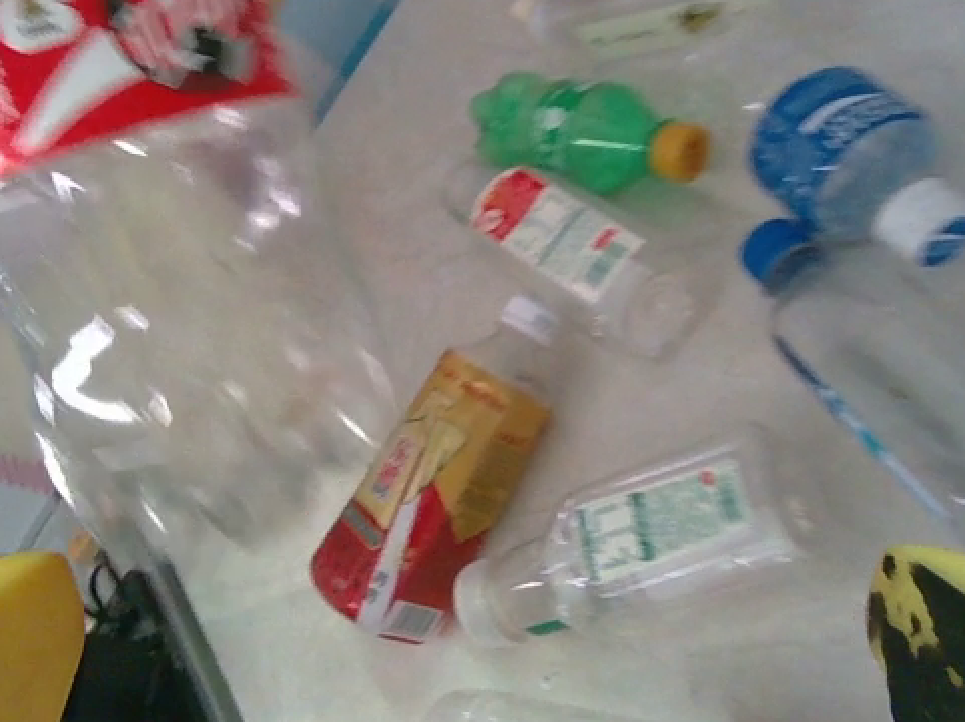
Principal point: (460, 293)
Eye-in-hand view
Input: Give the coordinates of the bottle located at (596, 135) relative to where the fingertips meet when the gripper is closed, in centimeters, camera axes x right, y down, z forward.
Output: (7.2, -12.0, 33.1)
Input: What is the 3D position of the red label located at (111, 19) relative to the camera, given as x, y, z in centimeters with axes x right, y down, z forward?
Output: (-4.7, -3.7, 10.5)
